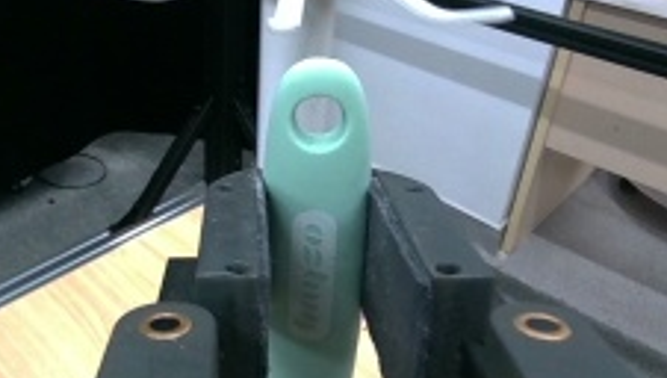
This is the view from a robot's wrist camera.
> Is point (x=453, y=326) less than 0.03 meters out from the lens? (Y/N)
N
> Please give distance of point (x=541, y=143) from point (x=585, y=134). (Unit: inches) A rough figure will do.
Close to 4 inches.
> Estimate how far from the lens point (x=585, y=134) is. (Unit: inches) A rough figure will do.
The depth is 59 inches.
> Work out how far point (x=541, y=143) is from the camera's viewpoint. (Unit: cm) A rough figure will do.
156 centimeters.
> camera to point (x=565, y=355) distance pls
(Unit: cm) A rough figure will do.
Its depth is about 7 centimeters.
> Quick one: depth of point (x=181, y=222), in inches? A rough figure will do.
About 28 inches from the camera.
